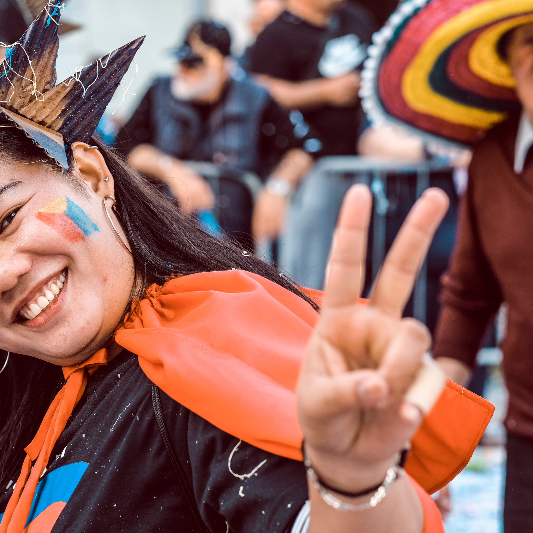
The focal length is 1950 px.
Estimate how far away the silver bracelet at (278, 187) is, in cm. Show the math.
Endpoints: (266, 181), (290, 192)
Actual size ≈ 9.7 cm
Size in the image = √((290 − 266)² + (192 − 181)²) = 26 px
Distance from the camera = focal length × actual size / size in the image = 1950 × 9.7 / 26 = 727.5 cm
